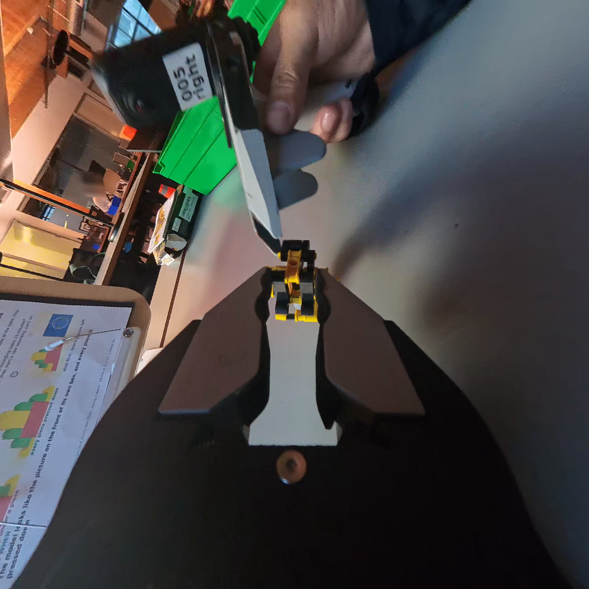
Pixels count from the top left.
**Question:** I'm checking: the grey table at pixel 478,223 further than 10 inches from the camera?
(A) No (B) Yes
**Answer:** A

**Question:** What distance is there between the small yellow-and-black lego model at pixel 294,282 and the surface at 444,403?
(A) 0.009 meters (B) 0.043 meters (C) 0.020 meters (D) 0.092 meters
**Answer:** D

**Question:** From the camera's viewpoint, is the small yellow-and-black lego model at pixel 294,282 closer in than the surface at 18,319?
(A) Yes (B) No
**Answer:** A

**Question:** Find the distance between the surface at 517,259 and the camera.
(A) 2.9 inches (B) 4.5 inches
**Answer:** B

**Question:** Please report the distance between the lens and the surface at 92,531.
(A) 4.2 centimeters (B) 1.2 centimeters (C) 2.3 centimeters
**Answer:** A

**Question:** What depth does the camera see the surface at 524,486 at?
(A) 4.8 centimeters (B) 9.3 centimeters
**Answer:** B

